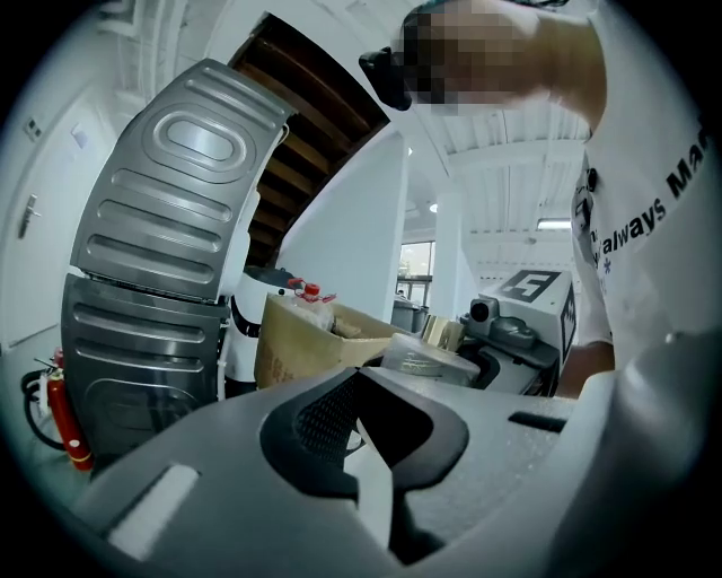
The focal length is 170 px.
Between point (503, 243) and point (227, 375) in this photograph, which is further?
point (503, 243)

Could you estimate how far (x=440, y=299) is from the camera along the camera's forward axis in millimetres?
2187

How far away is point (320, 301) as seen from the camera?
89.6cm

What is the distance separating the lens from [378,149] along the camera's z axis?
1.820 meters

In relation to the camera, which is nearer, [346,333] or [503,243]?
[346,333]

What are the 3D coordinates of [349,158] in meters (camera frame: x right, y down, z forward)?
(-0.170, -1.612, 1.838)

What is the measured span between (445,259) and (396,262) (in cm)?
121.4

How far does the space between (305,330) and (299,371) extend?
18.1 cm

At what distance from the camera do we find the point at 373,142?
187.9cm

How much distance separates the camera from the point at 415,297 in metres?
6.723

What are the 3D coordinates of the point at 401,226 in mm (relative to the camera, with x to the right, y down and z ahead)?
(351, -552, 1485)

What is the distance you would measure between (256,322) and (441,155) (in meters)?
2.856

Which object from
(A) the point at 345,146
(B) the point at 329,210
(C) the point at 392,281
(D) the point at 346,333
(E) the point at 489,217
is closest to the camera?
(D) the point at 346,333

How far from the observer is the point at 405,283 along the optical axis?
6.668 meters

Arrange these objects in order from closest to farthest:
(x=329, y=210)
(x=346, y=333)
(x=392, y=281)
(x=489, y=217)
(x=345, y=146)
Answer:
(x=346, y=333)
(x=392, y=281)
(x=345, y=146)
(x=329, y=210)
(x=489, y=217)

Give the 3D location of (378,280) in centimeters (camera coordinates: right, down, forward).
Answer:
(13.5, -5.1, 144.0)

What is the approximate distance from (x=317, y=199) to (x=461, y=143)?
7.613 ft

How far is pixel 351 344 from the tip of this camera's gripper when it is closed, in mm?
499

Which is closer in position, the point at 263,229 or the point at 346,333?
the point at 346,333

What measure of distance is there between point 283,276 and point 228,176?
4.037ft

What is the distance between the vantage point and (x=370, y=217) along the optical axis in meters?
1.654

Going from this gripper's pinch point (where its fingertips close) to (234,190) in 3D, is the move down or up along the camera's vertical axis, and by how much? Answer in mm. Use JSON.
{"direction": "up", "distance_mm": 451}

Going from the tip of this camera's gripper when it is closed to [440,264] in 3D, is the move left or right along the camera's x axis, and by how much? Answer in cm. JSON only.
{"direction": "right", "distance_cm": 110.0}

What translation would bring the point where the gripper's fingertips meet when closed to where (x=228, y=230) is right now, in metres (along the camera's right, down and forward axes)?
(-0.541, -0.275, 0.445)

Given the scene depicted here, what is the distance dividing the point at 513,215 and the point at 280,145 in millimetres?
4540

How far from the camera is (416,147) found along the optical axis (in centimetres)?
166.9

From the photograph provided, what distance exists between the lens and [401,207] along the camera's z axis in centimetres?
148.6
